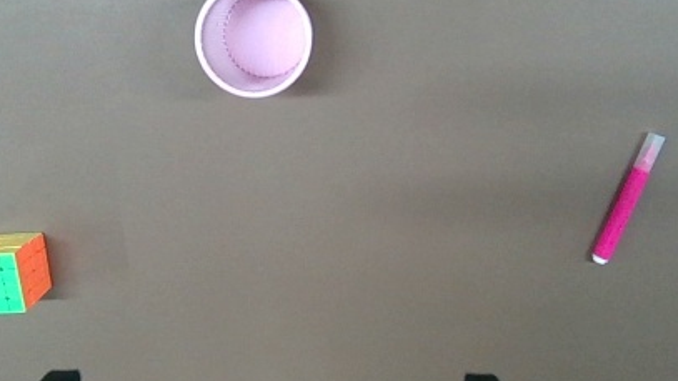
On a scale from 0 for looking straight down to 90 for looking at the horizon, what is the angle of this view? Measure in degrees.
~16 deg

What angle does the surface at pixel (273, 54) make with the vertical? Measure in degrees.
~87 deg

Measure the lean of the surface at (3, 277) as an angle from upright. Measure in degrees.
~90 deg

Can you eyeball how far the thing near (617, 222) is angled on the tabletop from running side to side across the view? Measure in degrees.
~70 deg

